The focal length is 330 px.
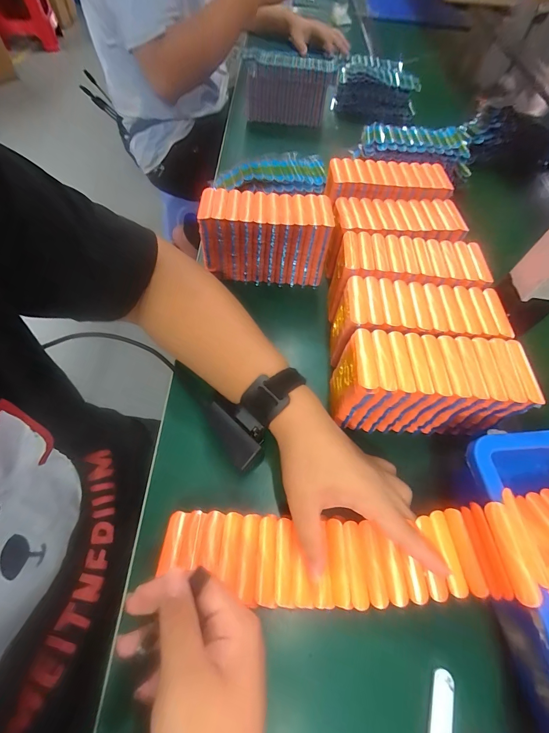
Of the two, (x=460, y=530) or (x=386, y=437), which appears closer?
(x=460, y=530)

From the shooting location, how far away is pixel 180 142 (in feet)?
2.745

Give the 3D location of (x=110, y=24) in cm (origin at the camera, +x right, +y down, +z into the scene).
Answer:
(-33.1, -68.9, 67.0)

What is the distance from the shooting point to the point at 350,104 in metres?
0.734

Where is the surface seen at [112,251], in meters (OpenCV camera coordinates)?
(-0.148, -0.105, 0.303)

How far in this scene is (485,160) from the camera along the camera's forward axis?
67.3 cm

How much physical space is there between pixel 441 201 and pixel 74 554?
0.609m

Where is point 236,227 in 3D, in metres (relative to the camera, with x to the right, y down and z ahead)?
(-0.044, -0.162, 0.385)

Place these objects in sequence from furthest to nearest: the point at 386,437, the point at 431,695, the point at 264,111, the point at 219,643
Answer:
the point at 264,111 → the point at 386,437 → the point at 431,695 → the point at 219,643

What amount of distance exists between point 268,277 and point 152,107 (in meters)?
0.663

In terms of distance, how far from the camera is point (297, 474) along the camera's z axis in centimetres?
27.6

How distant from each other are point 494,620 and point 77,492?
1.342 feet

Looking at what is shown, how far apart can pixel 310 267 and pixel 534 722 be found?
1.481 ft

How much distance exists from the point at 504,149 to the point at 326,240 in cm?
52.6

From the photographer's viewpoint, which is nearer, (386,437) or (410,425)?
(410,425)

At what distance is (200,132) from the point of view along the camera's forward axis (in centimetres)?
82.4

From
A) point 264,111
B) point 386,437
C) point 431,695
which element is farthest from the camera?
point 264,111

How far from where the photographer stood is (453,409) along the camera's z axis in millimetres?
296

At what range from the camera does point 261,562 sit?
0.267 m

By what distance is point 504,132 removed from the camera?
62.6 cm

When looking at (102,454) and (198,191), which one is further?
(198,191)

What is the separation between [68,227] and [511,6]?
1818mm

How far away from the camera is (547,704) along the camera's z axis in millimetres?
231
